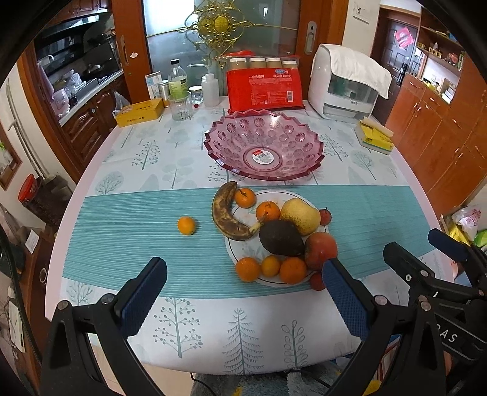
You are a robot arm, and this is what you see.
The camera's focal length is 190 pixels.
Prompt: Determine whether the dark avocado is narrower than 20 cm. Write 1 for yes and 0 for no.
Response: 1

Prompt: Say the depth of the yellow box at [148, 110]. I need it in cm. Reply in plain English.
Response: Depth: 55.3 cm.

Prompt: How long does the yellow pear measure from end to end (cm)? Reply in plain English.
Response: About 7.1 cm.

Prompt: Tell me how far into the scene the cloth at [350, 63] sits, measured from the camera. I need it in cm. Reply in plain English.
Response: Estimated at 40.2 cm.

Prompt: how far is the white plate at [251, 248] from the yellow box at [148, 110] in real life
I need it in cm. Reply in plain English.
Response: About 59.6 cm, straight-line.

